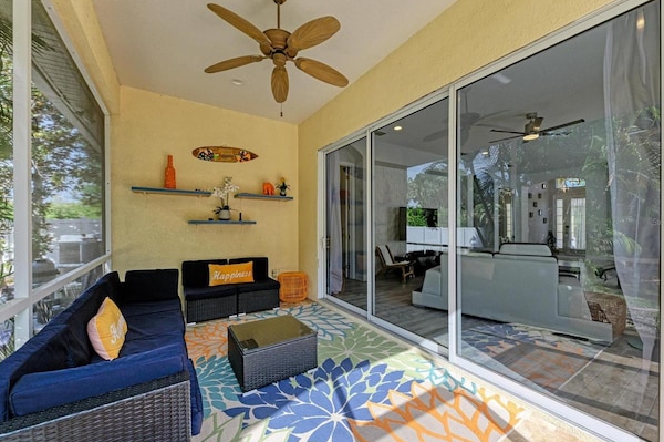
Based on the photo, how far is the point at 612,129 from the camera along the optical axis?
1.67m

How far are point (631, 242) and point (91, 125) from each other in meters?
4.78

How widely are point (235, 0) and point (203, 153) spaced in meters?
2.45

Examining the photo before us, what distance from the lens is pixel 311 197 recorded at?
4.79 meters

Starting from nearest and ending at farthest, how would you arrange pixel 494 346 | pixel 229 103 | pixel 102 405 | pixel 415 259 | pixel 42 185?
pixel 102 405 < pixel 42 185 < pixel 494 346 < pixel 415 259 < pixel 229 103

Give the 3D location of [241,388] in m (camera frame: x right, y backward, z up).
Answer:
(-0.68, -2.13, -1.26)

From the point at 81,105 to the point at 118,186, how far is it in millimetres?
1357

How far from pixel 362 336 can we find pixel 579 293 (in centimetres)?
200

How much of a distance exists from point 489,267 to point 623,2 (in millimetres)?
1958

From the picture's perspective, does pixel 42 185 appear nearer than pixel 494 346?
Yes

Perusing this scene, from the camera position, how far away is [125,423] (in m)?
1.13

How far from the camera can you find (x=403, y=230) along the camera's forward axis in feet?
11.2

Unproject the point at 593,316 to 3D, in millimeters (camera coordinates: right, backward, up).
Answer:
(1842, -1930, -670)

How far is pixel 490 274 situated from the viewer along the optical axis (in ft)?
8.41

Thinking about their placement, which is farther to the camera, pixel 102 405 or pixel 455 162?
pixel 455 162

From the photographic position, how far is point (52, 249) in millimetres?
2016

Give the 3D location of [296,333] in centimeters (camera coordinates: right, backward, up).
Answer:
(-30, -239, -96)

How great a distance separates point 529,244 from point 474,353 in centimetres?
106

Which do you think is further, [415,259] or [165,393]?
[415,259]

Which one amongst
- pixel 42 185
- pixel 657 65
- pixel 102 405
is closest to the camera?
pixel 102 405

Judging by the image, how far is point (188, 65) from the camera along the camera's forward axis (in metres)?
3.34

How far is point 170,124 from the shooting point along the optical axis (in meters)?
4.19

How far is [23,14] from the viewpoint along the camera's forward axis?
5.23 ft
